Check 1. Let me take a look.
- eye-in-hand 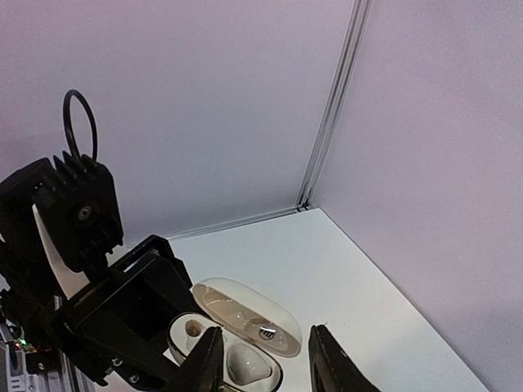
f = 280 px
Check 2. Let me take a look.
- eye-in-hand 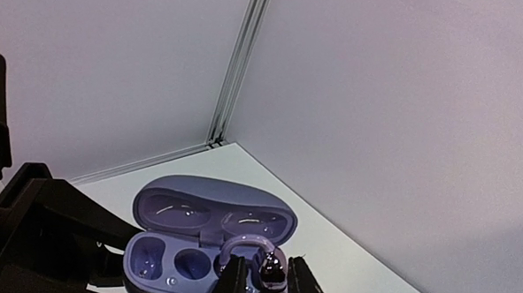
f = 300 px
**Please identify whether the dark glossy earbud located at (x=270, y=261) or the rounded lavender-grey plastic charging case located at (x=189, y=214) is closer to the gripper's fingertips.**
The dark glossy earbud

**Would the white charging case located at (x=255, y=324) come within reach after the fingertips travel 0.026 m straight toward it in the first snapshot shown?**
Yes

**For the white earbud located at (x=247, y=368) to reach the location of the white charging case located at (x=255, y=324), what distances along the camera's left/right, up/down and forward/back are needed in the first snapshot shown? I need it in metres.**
Right 0.003 m, up 0.013 m and forward 0.014 m

